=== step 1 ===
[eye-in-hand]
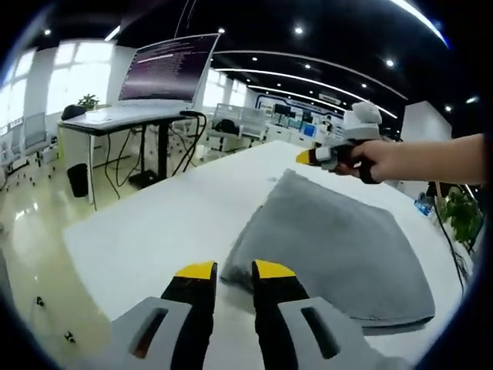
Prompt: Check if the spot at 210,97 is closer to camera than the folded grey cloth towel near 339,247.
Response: No

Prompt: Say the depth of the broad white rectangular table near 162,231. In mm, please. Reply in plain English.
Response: The broad white rectangular table near 162,231 sits 172 millimetres from the camera.

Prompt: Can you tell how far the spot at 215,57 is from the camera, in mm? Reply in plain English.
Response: In this image, the depth of the spot at 215,57 is roughly 4048 millimetres.

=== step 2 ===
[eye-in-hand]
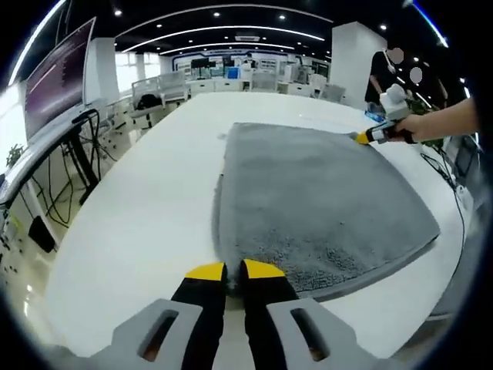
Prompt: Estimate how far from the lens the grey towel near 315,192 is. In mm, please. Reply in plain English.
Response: The grey towel near 315,192 appears at a camera distance of 175 millimetres.

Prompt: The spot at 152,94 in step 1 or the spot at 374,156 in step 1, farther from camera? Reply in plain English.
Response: Ranking the spot at 152,94 in step 1 and the spot at 374,156 in step 1 by depth, the farther comes out as the spot at 152,94 in step 1.

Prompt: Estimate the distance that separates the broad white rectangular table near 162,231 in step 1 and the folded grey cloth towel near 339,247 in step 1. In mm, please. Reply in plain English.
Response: The direct distance between the broad white rectangular table near 162,231 in step 1 and the folded grey cloth towel near 339,247 in step 1 works out to 243 millimetres.

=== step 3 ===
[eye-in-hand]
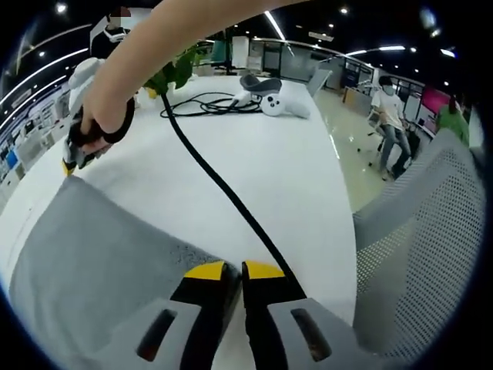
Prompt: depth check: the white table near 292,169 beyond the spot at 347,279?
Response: Yes

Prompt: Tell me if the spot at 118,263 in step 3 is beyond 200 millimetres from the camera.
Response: No

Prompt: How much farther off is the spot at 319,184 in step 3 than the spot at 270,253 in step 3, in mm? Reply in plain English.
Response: The depth gap between the spot at 270,253 in step 3 and the farther spot at 319,184 in step 3 is 70 millimetres.

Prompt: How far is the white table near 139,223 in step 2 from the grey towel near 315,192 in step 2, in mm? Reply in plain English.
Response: The Euclidean distance from the white table near 139,223 in step 2 to the grey towel near 315,192 in step 2 measures 204 millimetres.

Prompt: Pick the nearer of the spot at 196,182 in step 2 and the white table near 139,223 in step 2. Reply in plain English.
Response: Between the spot at 196,182 in step 2 and the white table near 139,223 in step 2, the one closer to the camera is the white table near 139,223 in step 2.

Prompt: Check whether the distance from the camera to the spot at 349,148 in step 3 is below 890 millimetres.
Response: No

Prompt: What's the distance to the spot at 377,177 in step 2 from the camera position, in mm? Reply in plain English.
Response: The scene depth at the spot at 377,177 in step 2 is 207 millimetres.

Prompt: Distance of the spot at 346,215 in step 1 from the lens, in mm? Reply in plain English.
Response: The distance between the lens and the spot at 346,215 in step 1 is 291 millimetres.

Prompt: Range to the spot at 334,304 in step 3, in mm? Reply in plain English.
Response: The distance from the camera to the spot at 334,304 in step 3 is 96 millimetres.

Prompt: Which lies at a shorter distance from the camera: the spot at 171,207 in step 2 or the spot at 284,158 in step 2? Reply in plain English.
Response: Of the spot at 171,207 in step 2 and the spot at 284,158 in step 2, the camera is closer to the spot at 171,207 in step 2.

